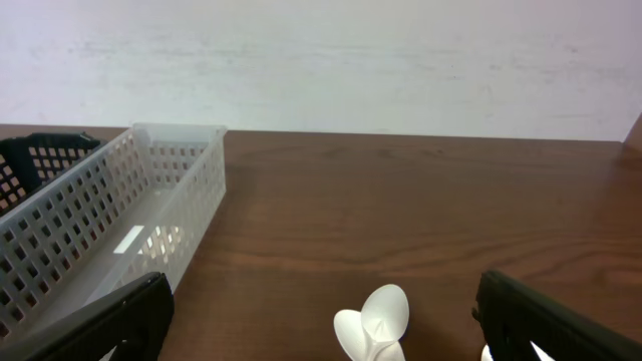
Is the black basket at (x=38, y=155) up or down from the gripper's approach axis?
down

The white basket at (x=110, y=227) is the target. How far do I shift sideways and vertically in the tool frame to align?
left by 23.1 centimetres, down by 12.6 centimetres

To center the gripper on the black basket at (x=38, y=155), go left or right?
left

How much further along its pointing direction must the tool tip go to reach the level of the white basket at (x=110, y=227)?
23.0 centimetres

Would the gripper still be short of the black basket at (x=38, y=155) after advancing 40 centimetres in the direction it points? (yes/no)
no

